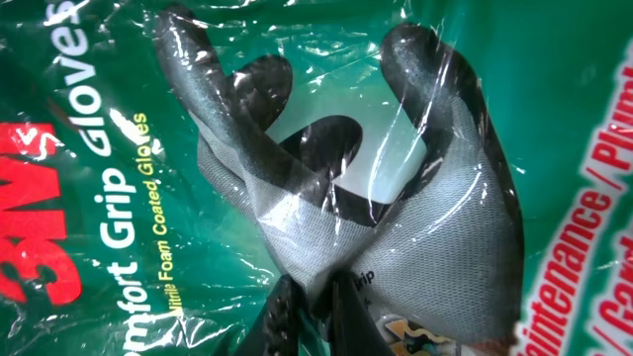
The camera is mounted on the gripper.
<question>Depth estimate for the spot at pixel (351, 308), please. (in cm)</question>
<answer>7.5 centimeters, roughly.</answer>
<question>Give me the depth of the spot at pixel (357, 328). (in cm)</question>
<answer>The spot at pixel (357, 328) sits about 6.7 centimeters away.</answer>
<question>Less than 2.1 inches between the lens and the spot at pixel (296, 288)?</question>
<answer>no</answer>
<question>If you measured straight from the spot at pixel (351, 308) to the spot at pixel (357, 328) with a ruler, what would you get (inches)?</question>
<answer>Roughly 0.3 inches.</answer>
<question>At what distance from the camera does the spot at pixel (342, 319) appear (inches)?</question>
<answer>I'd say 2.8 inches.</answer>
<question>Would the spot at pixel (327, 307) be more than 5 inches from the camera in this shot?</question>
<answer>no</answer>
